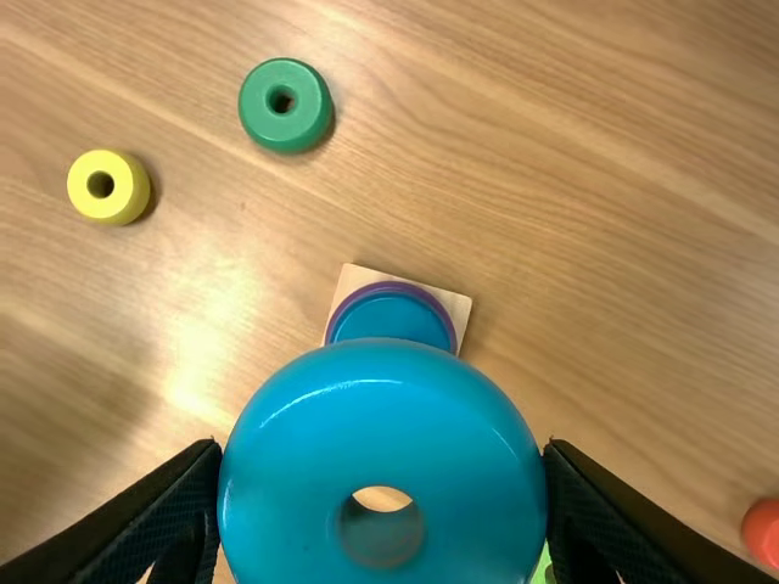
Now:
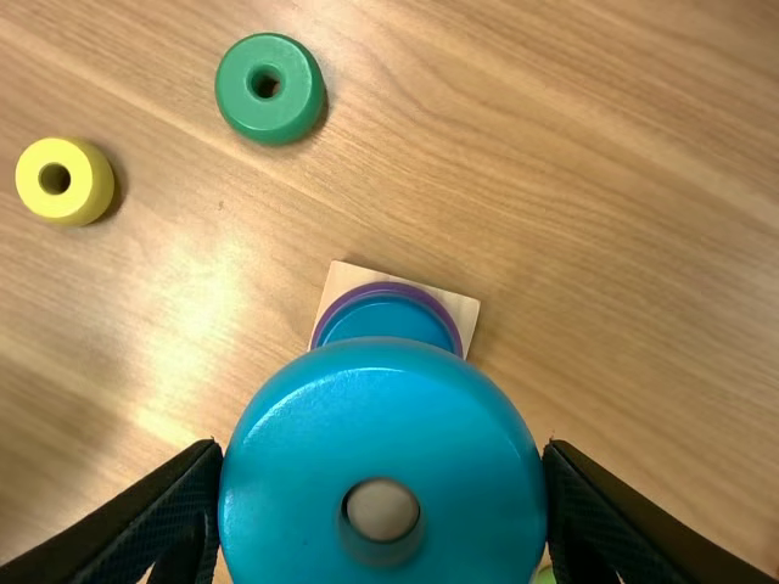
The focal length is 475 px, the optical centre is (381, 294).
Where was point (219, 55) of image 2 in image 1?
[241, 77]
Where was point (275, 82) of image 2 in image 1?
[290, 99]
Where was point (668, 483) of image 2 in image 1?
[641, 450]
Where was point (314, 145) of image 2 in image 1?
[323, 153]
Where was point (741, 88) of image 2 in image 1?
[696, 100]
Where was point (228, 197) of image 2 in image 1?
[248, 199]
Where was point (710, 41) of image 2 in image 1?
[667, 60]
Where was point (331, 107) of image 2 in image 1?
[338, 120]
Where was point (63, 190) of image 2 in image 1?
[107, 194]
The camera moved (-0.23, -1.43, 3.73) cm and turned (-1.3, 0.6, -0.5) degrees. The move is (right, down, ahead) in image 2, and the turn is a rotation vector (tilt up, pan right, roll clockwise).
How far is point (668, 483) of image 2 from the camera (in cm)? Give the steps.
Match in image 1: (641, 450)
Lens distortion: small
With the camera's turn undone = (641, 450) rotated by (1.3, -0.6, 0.5) degrees = (631, 440)
Parallax in y = 440 - 483 = -43 px
Pixels from centre = 440 - 294 = 146 px
Depth = (focal length * move down - pixels from centre * move ahead) / parallax = (475 * (-1.43) - 146 * 3.73) / (-43) = (-679.25 - 544.58) / (-43) = -1223.83 / (-43) = 28.5 cm
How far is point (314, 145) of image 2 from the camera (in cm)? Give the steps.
Match in image 1: (323, 153)
Lens distortion: small
With the camera's turn undone = (323, 153) rotated by (1.3, -0.6, 0.5) degrees = (319, 140)
Parallax in x = 319 - 314 = 5 px, too small to triangulate
Depth ≈ 26.8 cm
